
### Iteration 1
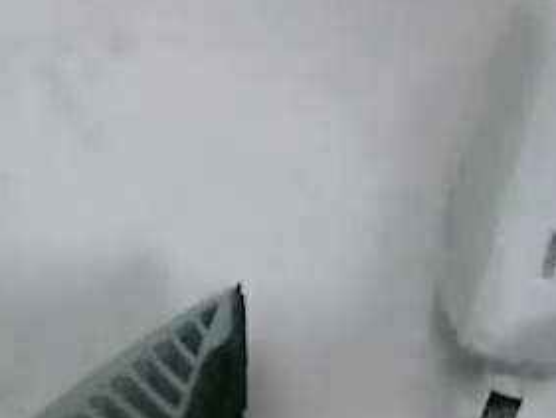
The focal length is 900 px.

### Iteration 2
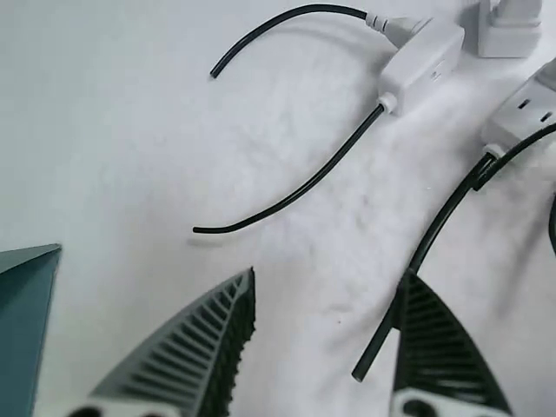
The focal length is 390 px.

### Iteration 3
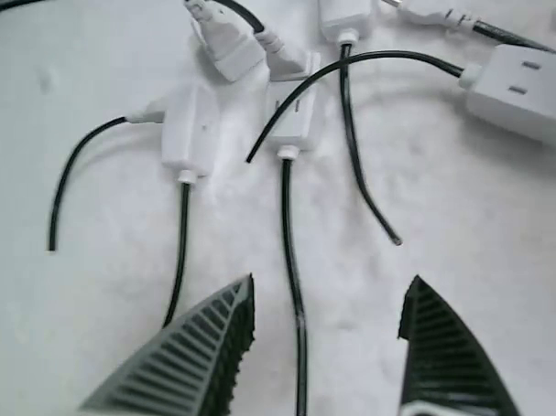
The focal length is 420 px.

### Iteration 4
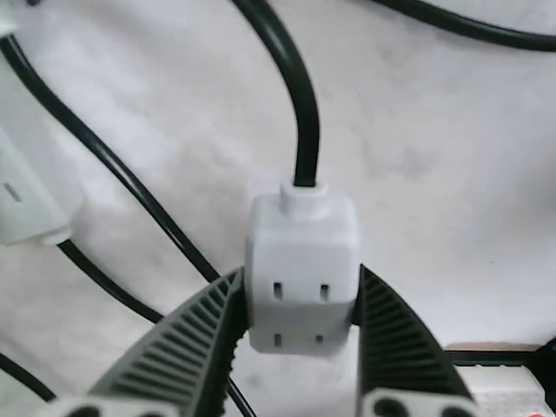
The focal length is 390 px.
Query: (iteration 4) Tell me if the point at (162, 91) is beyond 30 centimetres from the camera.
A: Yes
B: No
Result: B
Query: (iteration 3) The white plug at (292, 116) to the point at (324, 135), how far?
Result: 2.0 centimetres
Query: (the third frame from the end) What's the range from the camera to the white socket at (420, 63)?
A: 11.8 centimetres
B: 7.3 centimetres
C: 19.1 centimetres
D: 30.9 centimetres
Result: C
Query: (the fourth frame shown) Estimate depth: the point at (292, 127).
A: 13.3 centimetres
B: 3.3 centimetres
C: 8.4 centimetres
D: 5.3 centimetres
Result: A
